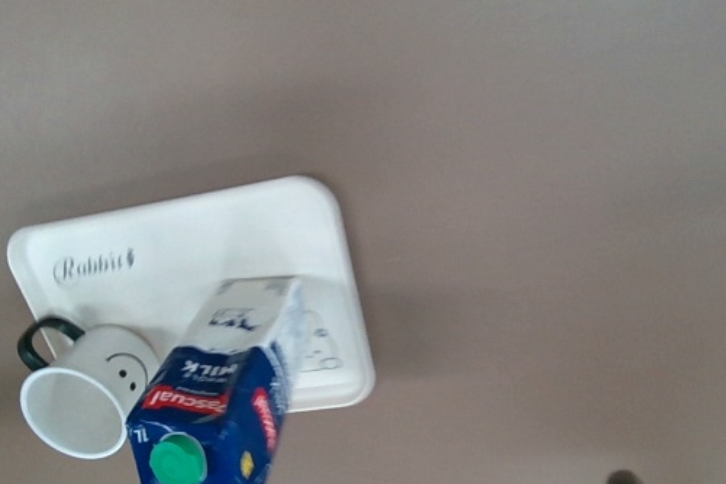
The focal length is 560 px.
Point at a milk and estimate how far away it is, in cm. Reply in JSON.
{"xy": [223, 413], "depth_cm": 32.2}
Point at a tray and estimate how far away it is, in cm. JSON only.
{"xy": [245, 234], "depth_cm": 47.6}
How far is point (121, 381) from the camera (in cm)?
48.0
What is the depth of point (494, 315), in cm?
48.8
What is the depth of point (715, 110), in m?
0.396
